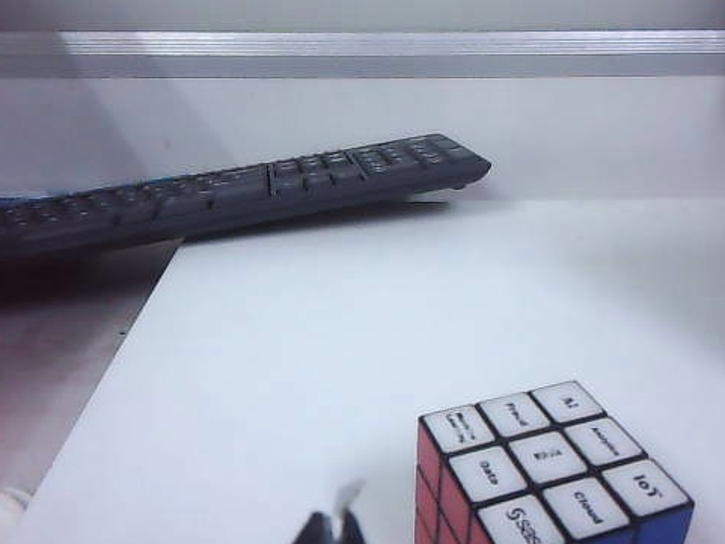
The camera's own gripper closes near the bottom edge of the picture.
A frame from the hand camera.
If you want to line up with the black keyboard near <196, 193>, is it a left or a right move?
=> The black keyboard near <196, 193>? left.
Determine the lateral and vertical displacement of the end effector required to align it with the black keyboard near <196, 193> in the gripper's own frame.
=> You'd move 138 millimeters to the left and 110 millimeters down.
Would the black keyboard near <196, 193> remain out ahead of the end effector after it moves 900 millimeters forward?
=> no
